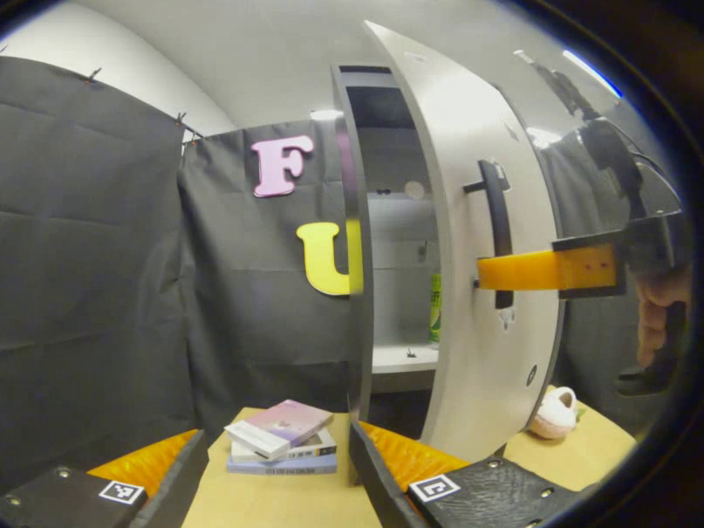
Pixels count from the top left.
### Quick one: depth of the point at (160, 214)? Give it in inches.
37.2 inches.

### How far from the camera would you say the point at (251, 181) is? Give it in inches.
40.1 inches.

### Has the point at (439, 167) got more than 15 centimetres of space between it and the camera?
Yes.

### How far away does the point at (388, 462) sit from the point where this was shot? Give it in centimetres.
9.4 centimetres.

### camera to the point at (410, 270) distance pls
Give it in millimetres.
874 millimetres.

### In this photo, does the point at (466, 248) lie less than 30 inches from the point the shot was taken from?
Yes.

